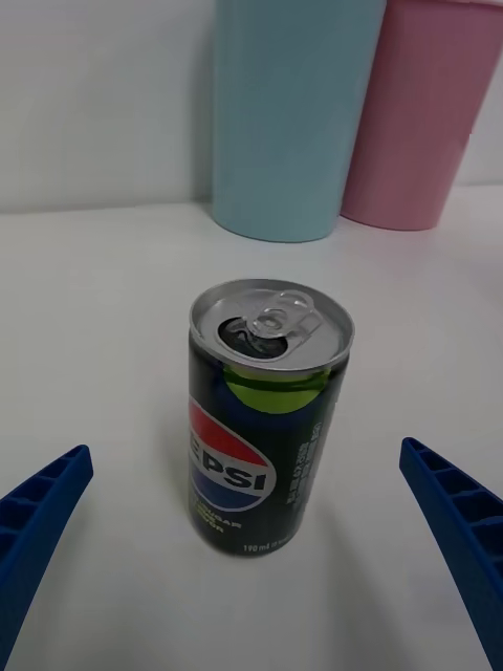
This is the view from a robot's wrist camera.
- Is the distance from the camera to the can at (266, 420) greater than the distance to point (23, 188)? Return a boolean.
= False
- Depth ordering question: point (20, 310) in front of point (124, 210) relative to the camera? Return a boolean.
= True
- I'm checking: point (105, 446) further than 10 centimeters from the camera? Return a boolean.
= True
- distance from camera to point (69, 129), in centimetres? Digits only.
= 43.7
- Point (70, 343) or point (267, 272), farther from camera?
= point (267, 272)
